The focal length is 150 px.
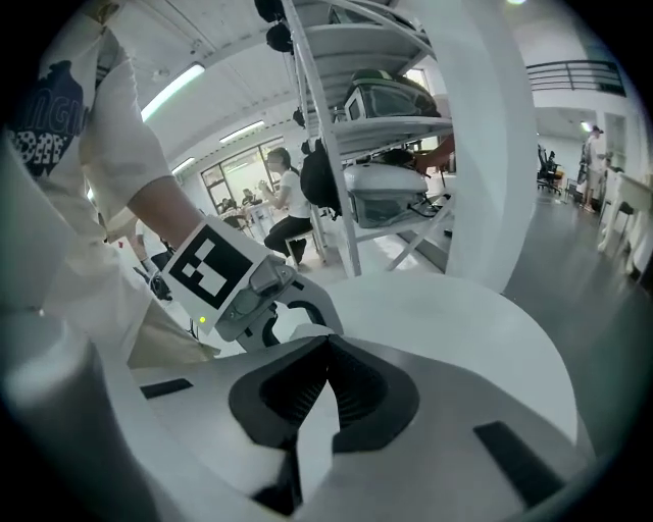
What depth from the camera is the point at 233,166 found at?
363.0 centimetres

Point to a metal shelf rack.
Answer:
[357,132]

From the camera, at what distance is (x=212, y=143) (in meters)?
2.817

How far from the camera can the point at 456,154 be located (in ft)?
1.262

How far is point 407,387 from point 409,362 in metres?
0.018

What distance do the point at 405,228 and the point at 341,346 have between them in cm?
63.8

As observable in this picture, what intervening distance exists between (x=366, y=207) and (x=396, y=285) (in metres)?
0.415

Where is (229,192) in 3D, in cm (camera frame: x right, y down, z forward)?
(-290.7, -197.8, 389.9)

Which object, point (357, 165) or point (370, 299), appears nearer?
point (370, 299)

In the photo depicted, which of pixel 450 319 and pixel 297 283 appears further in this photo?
pixel 450 319

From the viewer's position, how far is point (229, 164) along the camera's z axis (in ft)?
11.720

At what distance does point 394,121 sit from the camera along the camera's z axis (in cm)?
39.6

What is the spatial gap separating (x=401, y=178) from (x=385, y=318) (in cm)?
56.4

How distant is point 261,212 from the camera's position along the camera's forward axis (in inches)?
69.38

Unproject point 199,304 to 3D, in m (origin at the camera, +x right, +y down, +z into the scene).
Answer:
(-0.105, 0.037, 0.103)

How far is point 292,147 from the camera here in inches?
148.17

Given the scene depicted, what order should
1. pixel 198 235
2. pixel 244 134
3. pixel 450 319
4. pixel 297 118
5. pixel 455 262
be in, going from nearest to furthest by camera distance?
pixel 198 235 → pixel 450 319 → pixel 455 262 → pixel 297 118 → pixel 244 134

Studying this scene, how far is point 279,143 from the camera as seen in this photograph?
3667 mm
